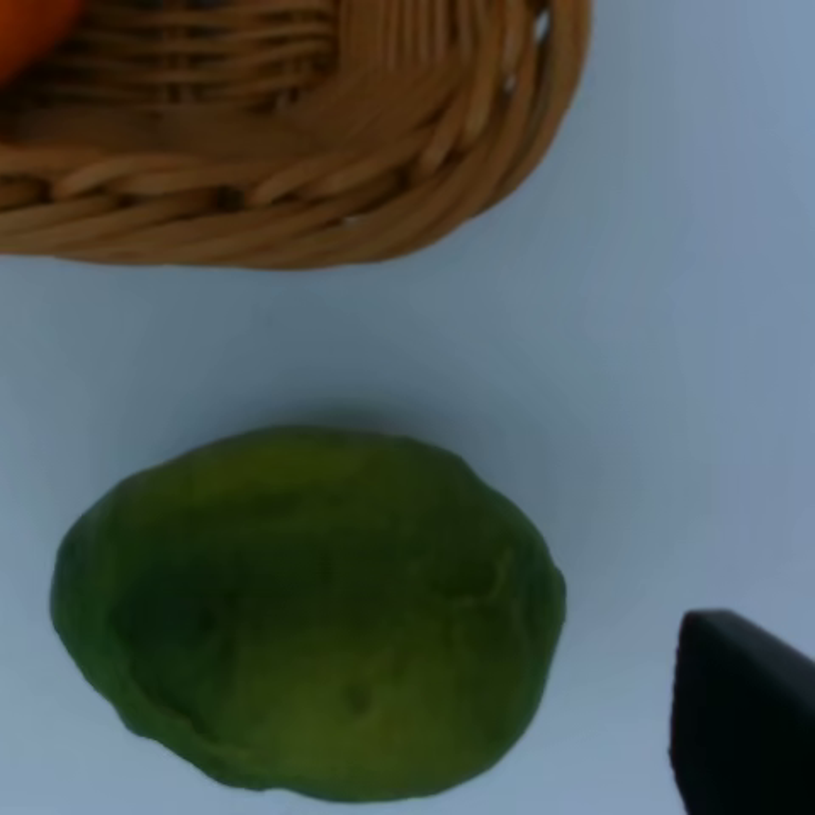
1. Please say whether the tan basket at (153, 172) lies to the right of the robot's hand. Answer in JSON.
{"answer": false}
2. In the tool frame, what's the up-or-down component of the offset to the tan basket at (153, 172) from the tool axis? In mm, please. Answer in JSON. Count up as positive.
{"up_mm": 52}
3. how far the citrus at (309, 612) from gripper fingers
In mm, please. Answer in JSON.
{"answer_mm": 22}
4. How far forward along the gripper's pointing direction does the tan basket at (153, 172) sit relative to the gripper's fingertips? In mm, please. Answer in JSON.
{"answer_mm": 39}
